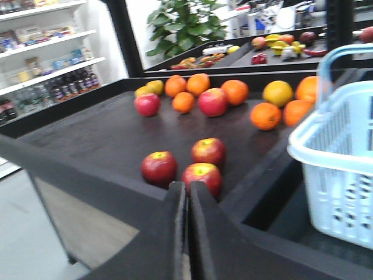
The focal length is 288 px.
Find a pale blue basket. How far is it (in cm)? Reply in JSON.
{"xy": [338, 168], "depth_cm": 32.1}
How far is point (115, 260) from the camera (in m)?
0.066
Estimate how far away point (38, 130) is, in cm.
127.7
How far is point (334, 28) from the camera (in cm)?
86.3
